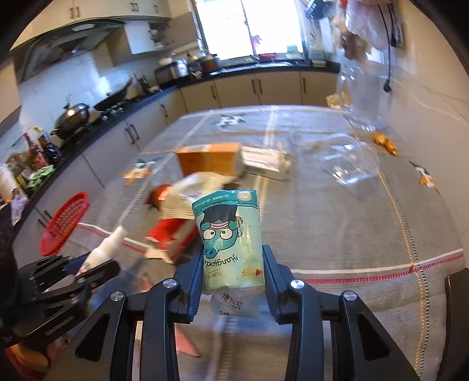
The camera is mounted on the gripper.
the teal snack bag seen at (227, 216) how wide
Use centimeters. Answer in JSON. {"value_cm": 3.6}
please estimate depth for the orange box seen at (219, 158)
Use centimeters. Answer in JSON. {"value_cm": 25.8}
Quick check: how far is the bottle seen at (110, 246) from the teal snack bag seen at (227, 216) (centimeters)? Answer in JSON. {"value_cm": 13.7}
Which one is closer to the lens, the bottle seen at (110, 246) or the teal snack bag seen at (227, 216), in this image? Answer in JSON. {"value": "teal snack bag"}
